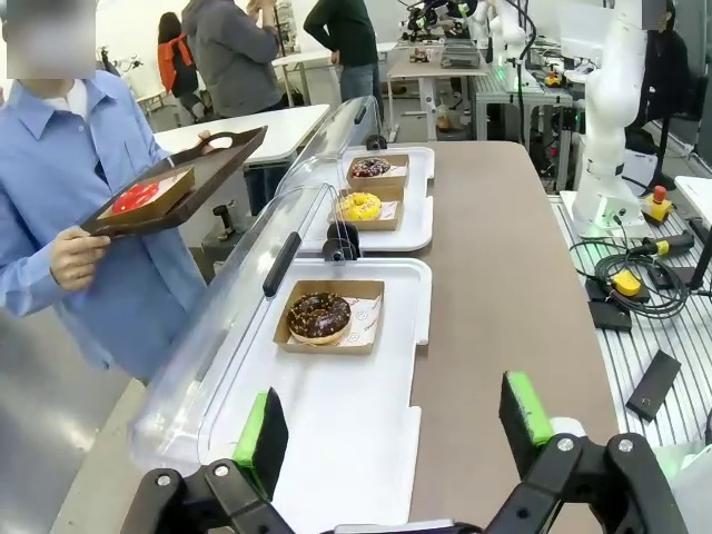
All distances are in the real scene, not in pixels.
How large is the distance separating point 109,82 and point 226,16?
42.20 inches

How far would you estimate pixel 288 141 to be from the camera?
1.416m

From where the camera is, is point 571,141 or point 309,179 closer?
point 309,179

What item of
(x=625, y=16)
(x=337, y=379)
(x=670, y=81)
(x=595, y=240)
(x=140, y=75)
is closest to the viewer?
(x=337, y=379)

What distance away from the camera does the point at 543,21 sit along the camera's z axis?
3611 millimetres

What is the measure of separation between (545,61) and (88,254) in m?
3.291

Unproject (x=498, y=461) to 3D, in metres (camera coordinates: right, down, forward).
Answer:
(0.162, 0.212, 0.401)

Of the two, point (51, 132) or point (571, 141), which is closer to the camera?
point (51, 132)

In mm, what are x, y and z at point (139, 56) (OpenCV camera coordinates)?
(-3034, -3044, 4539)

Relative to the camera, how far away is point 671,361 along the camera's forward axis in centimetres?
57.1

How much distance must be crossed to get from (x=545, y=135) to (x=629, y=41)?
2200 millimetres

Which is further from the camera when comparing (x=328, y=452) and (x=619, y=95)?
(x=619, y=95)

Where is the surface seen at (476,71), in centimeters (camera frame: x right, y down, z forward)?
(69.8, -115.3, 205.4)

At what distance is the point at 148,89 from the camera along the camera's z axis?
497.4 cm

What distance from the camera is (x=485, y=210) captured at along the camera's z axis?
79.5 cm

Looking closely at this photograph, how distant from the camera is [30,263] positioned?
1.562 feet

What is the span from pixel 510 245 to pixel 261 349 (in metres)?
0.465

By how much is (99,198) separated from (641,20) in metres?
1.152

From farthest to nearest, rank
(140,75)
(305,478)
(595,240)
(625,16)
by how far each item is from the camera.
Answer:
(140,75), (595,240), (625,16), (305,478)

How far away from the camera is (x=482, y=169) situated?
946 millimetres

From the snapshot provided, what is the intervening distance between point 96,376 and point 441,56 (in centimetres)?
286.6

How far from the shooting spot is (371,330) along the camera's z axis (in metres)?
0.571

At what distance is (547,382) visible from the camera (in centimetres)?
46.8
